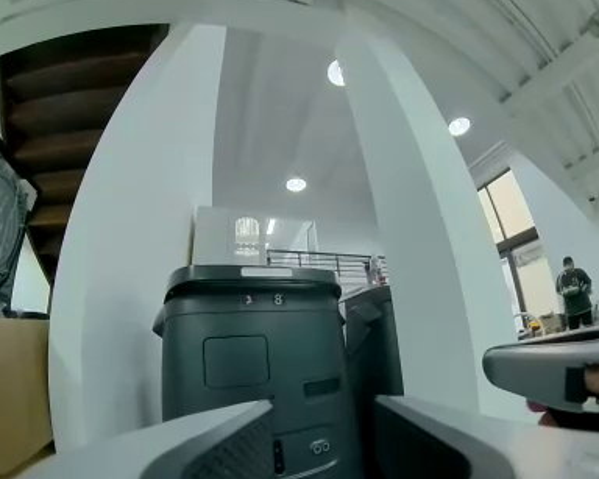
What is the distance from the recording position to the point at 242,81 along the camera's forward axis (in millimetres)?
4178

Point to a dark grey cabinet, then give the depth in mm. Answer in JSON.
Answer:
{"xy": [250, 359], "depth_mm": 526}

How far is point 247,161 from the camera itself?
5.551 meters

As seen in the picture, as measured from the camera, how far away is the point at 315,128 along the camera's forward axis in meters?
5.093

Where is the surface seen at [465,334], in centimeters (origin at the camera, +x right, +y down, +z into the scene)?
(33.3, 17.9, 37.9)

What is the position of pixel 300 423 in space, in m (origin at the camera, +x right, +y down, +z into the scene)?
(-0.005, 0.461, 0.481)

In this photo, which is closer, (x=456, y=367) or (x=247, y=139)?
(x=456, y=367)

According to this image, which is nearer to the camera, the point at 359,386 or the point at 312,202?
the point at 359,386

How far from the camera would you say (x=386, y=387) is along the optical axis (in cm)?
73.9

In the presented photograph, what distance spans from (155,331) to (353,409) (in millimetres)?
633

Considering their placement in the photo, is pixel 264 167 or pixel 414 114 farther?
pixel 264 167

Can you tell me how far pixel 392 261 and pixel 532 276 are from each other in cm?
617.1

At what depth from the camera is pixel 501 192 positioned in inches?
191.49

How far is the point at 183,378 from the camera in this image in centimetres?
47.7

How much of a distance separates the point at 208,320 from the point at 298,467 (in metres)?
0.446

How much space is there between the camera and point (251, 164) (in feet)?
18.462

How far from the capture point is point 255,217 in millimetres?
1910

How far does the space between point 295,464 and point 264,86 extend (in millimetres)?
5262
